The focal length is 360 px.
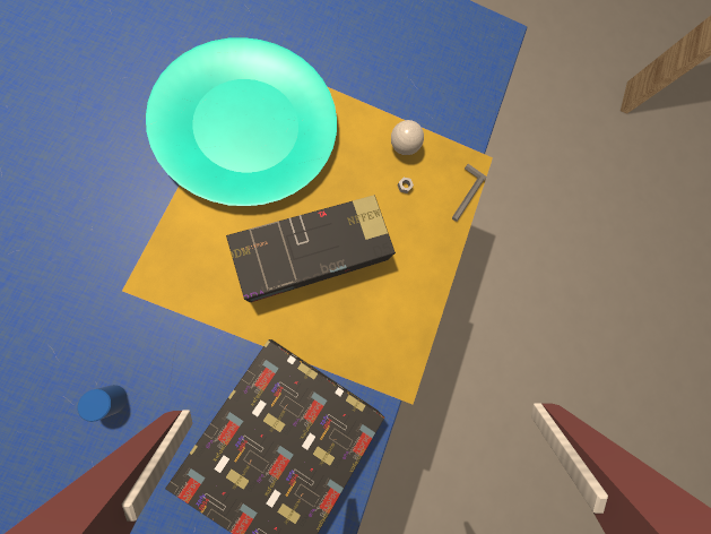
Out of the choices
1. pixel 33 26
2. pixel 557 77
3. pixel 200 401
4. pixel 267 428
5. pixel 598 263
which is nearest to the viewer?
pixel 267 428

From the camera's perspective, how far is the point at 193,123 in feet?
1.37

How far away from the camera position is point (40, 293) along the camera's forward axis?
14.44 inches

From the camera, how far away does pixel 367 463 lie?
377 mm

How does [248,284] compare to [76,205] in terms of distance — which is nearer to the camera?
[248,284]

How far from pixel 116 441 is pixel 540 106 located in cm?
176.7

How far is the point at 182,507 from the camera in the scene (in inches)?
13.69

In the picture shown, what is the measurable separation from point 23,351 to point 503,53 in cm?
67.6

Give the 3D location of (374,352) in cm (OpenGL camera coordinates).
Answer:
(2.1, -9.6, -40.0)

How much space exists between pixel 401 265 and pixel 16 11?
0.55 metres

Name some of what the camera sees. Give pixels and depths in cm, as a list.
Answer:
- nut (405, 181): 44.0 cm
- ball (407, 137): 41.5 cm
- hex key (470, 192): 44.5 cm
- cylinder (102, 403): 32.7 cm
- box (310, 248): 37.3 cm
- plate (241, 121): 42.7 cm

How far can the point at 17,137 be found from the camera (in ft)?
1.29

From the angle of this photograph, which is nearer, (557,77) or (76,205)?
(76,205)

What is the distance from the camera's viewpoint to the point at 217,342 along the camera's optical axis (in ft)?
1.25

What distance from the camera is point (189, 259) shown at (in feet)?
1.29

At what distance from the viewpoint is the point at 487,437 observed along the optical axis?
123.1 centimetres

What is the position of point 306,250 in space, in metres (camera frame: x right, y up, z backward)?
(-0.051, 0.017, -0.372)

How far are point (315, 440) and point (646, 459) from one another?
5.018 feet
